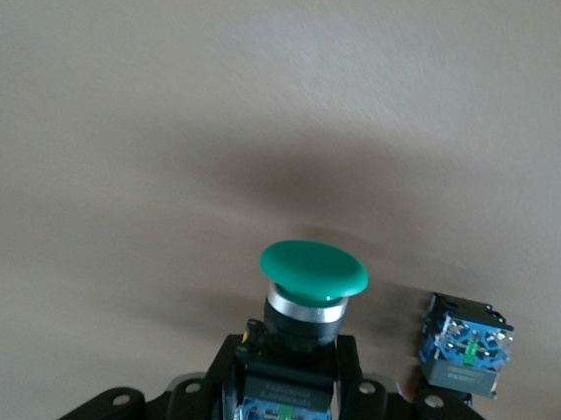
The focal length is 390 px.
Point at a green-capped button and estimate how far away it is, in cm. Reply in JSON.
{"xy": [318, 272], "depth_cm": 13.3}
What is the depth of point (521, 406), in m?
0.222
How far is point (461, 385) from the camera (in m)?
0.188
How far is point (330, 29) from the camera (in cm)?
17.6
